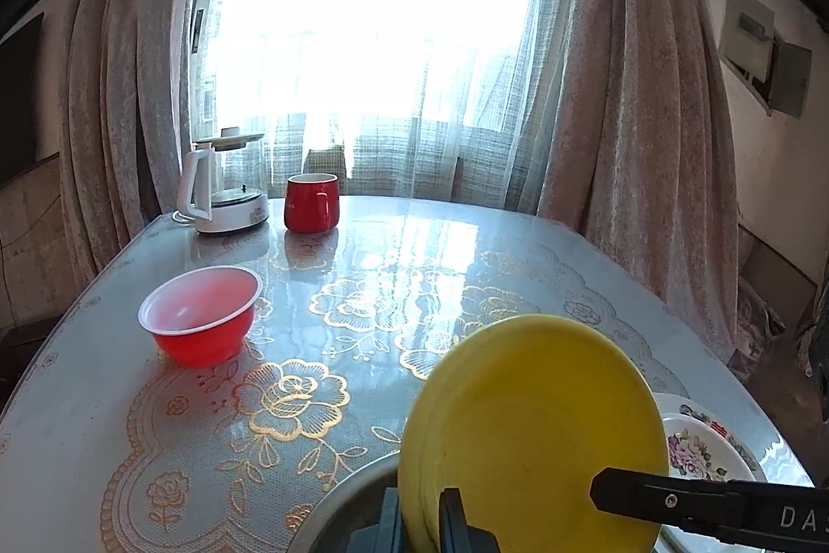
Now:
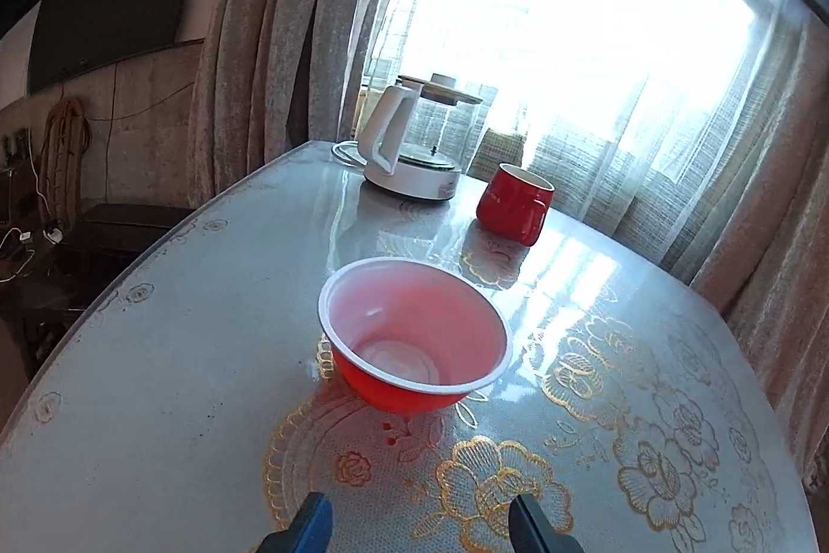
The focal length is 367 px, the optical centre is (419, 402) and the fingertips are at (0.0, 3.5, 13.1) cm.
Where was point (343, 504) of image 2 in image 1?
[171, 426]
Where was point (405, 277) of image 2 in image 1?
[198, 282]
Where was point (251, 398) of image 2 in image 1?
[119, 390]
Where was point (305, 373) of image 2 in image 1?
[150, 365]
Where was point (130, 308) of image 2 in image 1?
[44, 371]
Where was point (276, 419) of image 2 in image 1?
[133, 396]
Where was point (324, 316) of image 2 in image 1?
[142, 320]
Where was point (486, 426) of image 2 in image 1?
[272, 356]
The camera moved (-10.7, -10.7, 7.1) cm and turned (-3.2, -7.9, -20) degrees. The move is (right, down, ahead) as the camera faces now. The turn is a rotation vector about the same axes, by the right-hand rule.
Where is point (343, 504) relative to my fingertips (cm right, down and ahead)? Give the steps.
Match in image 1: (171, 426)
Lens distortion: too large to triangulate
Depth by eye ≈ 18.0 cm
Right of the camera ≈ -3.9 cm
Down from the camera ≈ 5.2 cm
From the fingertips = (right, down, depth) - fingertips = (-3.9, 5.2, 18.0) - (0.0, 3.5, 13.1) = (-3.9, 1.7, 4.9) cm
Would closing now pinch that exact spot? no
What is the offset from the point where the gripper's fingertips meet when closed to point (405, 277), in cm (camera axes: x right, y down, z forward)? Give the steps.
Match in image 1: (198, 282)
Lens distortion: too large to triangulate
Depth by eye ≈ 23.6 cm
Right of the camera ≈ -0.9 cm
Down from the camera ≈ -8.4 cm
From the fingertips = (right, down, depth) - fingertips = (-0.9, -8.4, 23.6) - (0.0, 3.5, 13.1) = (-0.9, -11.9, 10.5) cm
Would closing now pinch that exact spot? no
